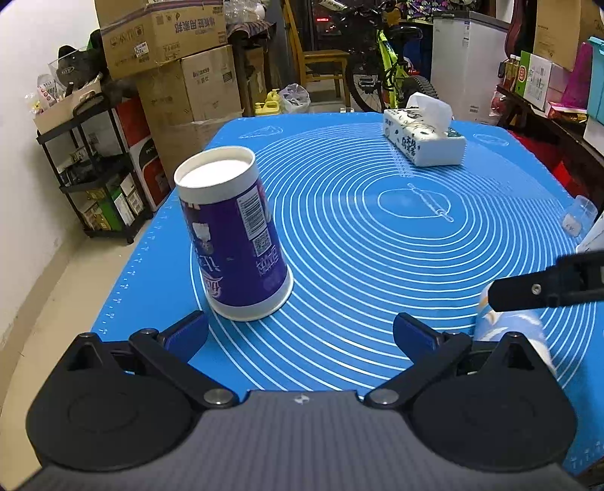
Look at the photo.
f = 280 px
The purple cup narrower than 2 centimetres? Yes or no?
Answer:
No
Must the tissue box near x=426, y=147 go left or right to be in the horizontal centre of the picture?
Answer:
left
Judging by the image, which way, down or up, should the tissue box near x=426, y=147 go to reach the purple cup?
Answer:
down
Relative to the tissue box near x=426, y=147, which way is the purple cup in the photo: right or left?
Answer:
left
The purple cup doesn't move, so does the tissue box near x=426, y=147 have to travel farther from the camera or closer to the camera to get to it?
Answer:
closer
